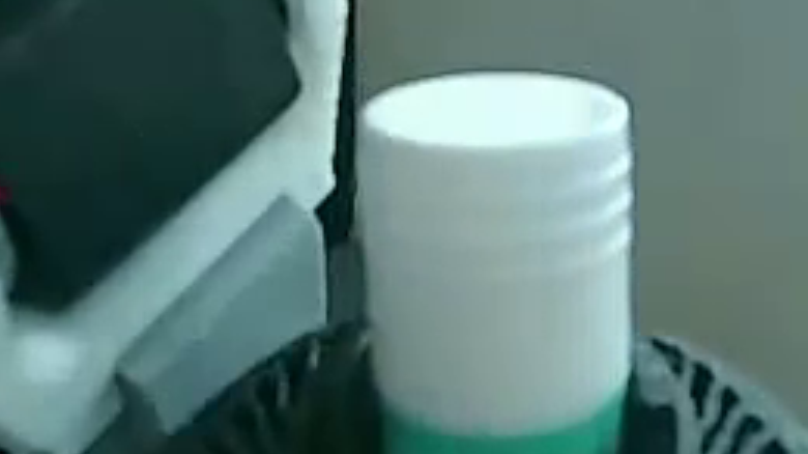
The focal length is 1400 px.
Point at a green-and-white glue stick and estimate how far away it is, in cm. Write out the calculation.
Position in the image: (495, 402)
Opposite edges: (383, 452), (619, 452)
Apparent size = 619 - 383 = 236 px
Physical size ≈ 2.0 cm
Distance = focal length * physical size / apparent size = 1400 * 2.0 / 236 = 11.9 cm
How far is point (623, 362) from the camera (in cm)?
11.8
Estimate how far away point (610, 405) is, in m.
0.117
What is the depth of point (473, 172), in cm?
10.8
